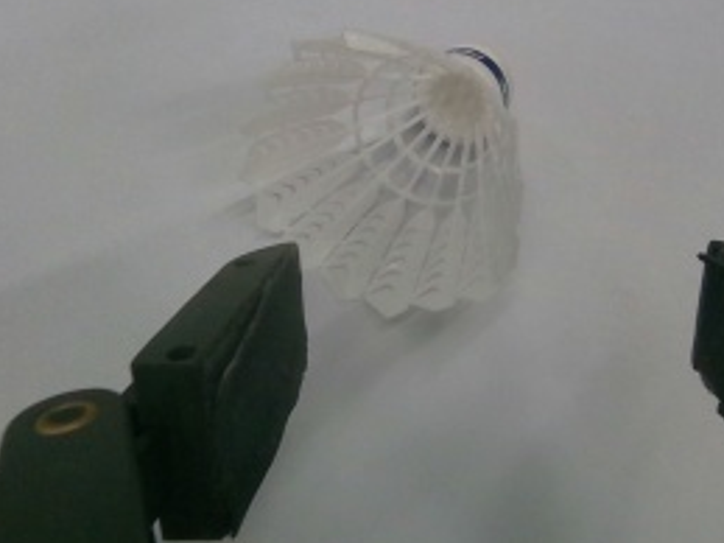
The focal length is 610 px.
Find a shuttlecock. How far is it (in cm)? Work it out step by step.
Position in the image: (409, 177)
Endpoints: (247, 159), (521, 195)
Size in the image = √((521 - 247)² + (195 - 159)²) = 276 px
Actual size ≈ 7.8 cm
Depth = focal length · actual size / size in the image = 610 · 7.8 / 276 = 17.2 cm
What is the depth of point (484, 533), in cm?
13.0
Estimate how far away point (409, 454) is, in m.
0.132
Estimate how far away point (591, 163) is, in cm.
19.9
